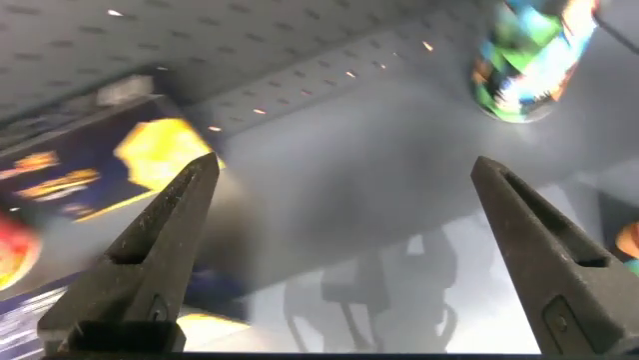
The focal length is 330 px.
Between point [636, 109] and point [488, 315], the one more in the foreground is point [488, 315].
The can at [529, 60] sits 219 mm from the camera.
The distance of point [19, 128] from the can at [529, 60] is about 347 mm.
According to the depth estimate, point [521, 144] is 256 mm from the camera.
